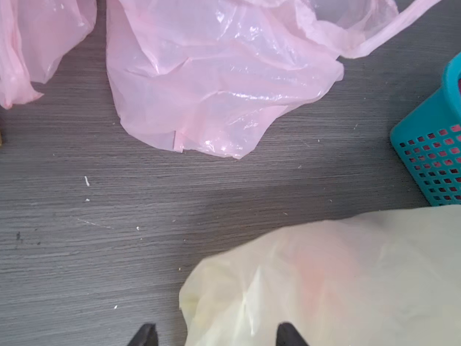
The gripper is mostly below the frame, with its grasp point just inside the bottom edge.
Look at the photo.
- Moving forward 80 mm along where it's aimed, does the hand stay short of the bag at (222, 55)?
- Yes.
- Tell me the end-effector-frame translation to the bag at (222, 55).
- 8 mm to the right, then 95 mm up, then 141 mm forward.
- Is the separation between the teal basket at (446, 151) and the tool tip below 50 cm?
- Yes.
